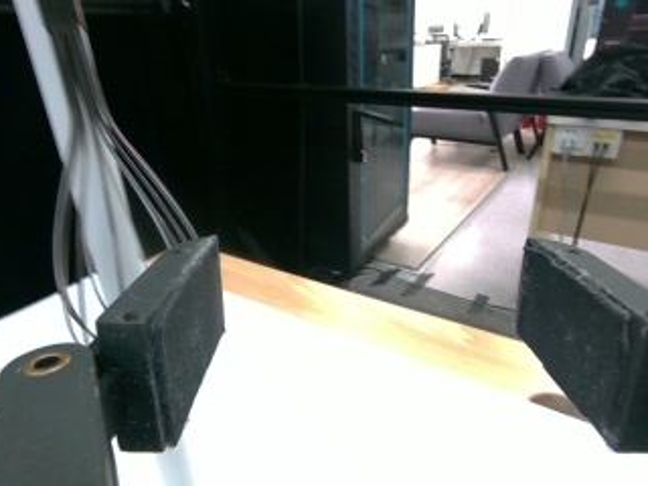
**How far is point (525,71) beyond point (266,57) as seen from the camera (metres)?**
Roughly 1.71 metres

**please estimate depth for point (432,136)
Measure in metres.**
Roughly 3.23 metres

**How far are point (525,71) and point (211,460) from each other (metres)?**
Roughly 3.42 metres

